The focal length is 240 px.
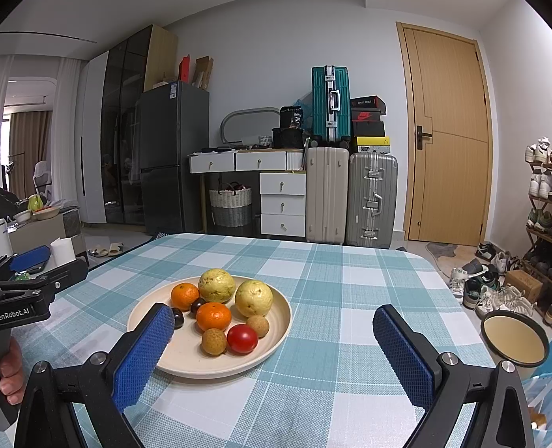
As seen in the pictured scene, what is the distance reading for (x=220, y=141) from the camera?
7.545ft

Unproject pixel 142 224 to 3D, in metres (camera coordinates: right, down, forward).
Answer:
(-1.488, -0.008, 2.418)

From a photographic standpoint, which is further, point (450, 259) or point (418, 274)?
point (450, 259)

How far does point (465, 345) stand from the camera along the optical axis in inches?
8.03

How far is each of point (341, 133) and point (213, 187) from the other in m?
1.22

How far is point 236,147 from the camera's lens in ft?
6.60

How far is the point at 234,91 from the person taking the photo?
2.15m

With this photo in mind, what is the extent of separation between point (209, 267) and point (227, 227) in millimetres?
1553

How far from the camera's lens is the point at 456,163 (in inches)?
69.17

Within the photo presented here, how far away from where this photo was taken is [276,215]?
1.88 meters

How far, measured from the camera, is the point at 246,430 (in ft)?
0.46

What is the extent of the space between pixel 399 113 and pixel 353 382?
88.87 inches

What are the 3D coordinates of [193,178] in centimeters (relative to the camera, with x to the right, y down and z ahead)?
(-75.2, -42.3, 211.9)

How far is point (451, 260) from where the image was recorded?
61.30 inches

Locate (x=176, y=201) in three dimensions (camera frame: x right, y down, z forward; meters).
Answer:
(-0.895, -0.213, 2.047)

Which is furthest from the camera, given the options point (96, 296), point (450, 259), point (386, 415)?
point (450, 259)

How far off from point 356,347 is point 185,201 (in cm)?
205.9

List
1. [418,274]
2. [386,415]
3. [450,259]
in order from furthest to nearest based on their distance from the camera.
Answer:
[450,259] > [418,274] > [386,415]

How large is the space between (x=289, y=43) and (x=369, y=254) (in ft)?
7.56

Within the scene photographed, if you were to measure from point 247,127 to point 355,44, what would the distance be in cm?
136.4

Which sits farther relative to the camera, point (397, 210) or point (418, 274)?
point (397, 210)

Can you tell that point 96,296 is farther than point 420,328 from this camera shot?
Yes

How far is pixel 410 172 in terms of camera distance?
6.279ft
